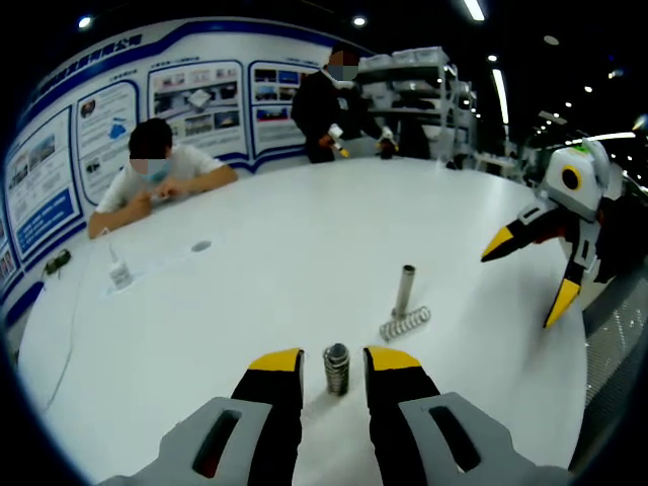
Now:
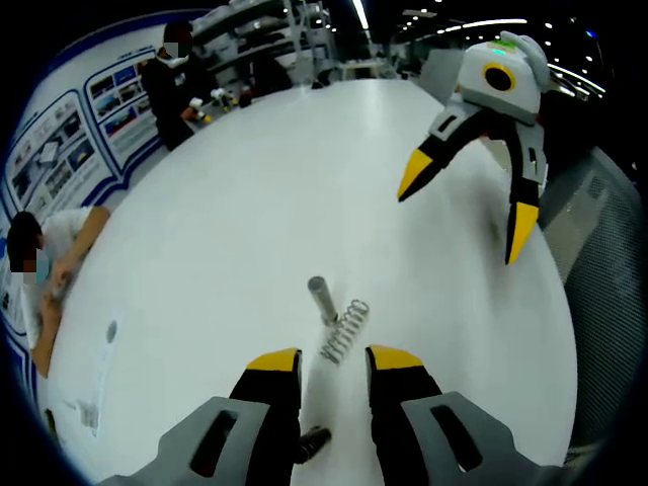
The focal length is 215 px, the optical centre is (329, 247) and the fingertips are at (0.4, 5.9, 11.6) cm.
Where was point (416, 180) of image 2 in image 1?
[497, 248]
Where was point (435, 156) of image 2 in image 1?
[516, 234]
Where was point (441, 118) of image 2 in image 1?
[528, 208]
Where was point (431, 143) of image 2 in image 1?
[516, 224]
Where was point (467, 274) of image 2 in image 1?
[513, 336]
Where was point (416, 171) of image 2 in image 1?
[499, 242]
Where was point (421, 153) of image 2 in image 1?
[507, 230]
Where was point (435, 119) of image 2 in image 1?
[524, 208]
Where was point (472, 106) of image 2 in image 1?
[552, 203]
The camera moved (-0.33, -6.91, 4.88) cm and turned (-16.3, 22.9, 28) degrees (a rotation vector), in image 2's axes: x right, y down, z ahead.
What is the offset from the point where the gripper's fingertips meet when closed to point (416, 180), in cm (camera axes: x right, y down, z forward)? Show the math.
In image 1: (497, 248)
Lens distortion: too large to triangulate
Estimated depth: about 16.7 cm
Right of the camera: about 7.4 cm
Down from the camera: about -5.7 cm
Offset = (right, down, depth) - fingertips = (7.4, -5.7, 16.7) - (0.4, 5.9, 11.6) = (7.0, -11.6, 5.1) cm
Would closing now pinch that exact spot? no
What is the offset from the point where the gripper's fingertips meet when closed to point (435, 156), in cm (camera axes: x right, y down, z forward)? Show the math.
In image 1: (516, 234)
Lens distortion: too large to triangulate
Estimated depth: about 15.5 cm
Right of the camera: about 9.0 cm
Down from the camera: about -7.8 cm
Offset = (right, down, depth) - fingertips = (9.0, -7.8, 15.5) - (0.4, 5.9, 11.6) = (8.6, -13.7, 3.9) cm
Would closing now pinch that exact spot? no
